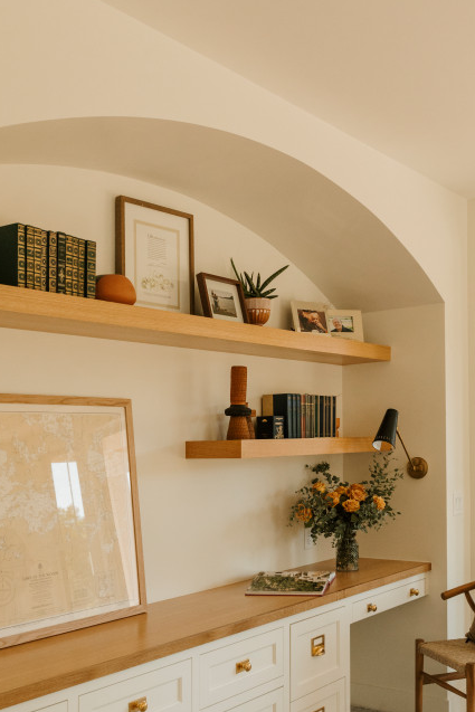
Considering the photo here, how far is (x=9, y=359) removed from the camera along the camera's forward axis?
2.77m

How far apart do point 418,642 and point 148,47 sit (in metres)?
2.76

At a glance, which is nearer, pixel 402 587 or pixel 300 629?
pixel 300 629

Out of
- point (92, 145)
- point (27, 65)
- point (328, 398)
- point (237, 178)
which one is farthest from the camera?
point (328, 398)

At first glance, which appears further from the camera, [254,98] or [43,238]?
[254,98]

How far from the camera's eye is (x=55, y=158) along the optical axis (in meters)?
2.85

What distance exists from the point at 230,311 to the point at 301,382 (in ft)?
2.68

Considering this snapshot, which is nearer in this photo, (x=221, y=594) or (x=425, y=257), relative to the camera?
(x=221, y=594)

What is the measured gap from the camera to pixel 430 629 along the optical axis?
4130 mm

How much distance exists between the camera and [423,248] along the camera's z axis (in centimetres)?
403

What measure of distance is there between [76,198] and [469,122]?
1.66 metres

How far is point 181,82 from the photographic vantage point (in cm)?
277

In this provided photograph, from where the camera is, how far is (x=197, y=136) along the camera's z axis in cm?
293

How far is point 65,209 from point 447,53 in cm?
145

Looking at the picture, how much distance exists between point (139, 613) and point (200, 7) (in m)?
2.05

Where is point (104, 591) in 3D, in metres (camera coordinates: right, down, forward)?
(-0.46, 0.81, 2.86)

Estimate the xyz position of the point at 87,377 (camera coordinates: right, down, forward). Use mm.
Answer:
(-550, 77, 3036)

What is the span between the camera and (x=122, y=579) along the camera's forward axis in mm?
2945

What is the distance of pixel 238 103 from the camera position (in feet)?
9.84

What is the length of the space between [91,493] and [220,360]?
3.28 ft

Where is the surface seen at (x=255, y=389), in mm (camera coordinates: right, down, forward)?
(84, 157, 3873)

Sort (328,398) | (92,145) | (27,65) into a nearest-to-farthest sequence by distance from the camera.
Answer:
(27,65), (92,145), (328,398)

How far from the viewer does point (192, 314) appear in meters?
3.43
